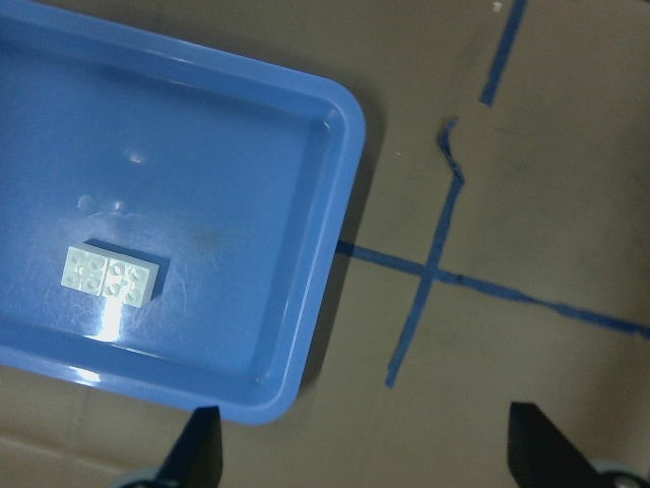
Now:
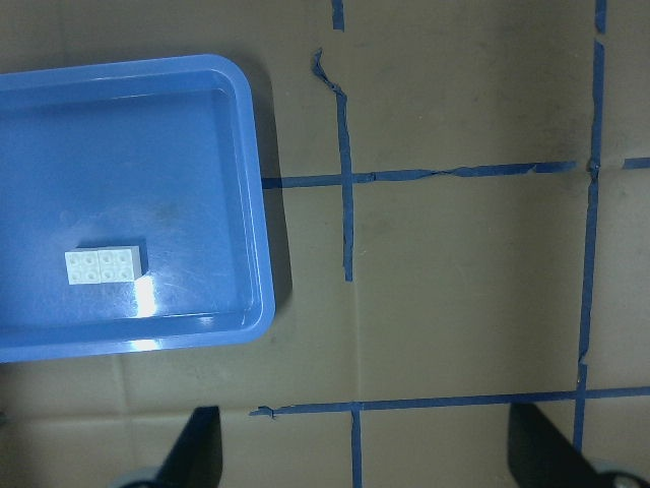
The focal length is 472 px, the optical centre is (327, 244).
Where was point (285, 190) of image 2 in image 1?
[354, 260]
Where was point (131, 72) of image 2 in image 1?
[231, 68]
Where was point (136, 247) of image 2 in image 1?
[156, 267]
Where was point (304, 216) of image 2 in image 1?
[365, 296]
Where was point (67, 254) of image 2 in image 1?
[71, 249]
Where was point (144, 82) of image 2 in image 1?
[240, 84]
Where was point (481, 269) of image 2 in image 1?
hidden
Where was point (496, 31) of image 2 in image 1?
out of view
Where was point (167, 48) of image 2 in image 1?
[278, 52]
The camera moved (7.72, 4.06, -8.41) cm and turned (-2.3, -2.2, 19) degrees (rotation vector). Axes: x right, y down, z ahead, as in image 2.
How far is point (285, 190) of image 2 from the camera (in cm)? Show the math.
Match in image 1: (354, 260)
Lens distortion: small
With the camera's turn undone = (354, 260) rotated by (2.3, 2.2, -19) degrees = (373, 229)
Parallax in x = 373 - 285 = 88 px
Pixels from centre = 373 - 327 = 46 px
Depth = (focal length * move right - pixels from centre * move ahead) / parallax = (472 * 7.72 - 46 * (-8.41)) / 88 = (3643.84 - (-386.86)) / 88 = 4030.7 / 88 = 45.8 cm
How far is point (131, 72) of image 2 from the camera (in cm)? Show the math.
Match in image 1: (231, 68)
Lens distortion: small
With the camera's turn undone = (231, 68) rotated by (2.3, 2.2, -19) degrees = (193, 87)
Parallax in x = 193 - 131 = 62 px
Pixels from centre = 193 - 327 = -134 px
Depth = (focal length * move right - pixels from centre * move ahead) / parallax = (472 * 7.72 - (-134) * (-8.41)) / 62 = (3643.84 - 1126.94) / 62 = 2516.9 / 62 = 40.6 cm
